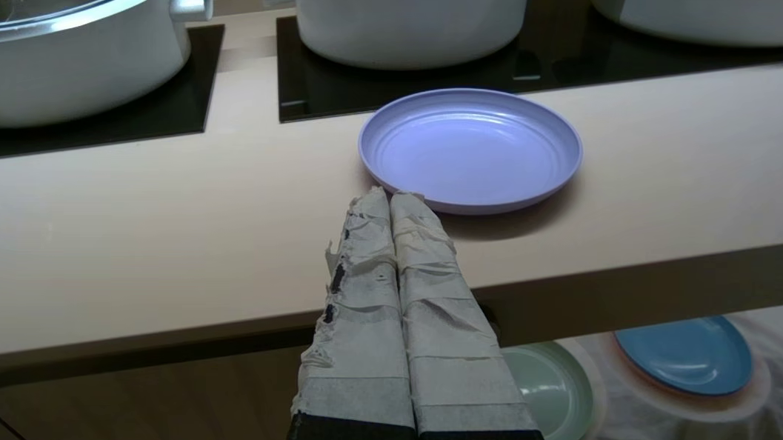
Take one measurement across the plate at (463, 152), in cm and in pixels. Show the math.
Actual size ~ 19.5 cm
Edge pixels: (359, 152), (582, 152)
Size in the image = 582 - 359 = 223 px
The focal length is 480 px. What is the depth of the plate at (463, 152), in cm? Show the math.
Distance = focal length * actual size / size in the image = 480 * 19.5 / 223 = 42.0 cm
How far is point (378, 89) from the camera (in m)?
0.584
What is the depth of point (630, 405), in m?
0.693
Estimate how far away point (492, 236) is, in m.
0.382
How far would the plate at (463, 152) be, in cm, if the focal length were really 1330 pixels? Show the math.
Distance = focal length * actual size / size in the image = 1330 * 19.5 / 223 = 116.3 cm
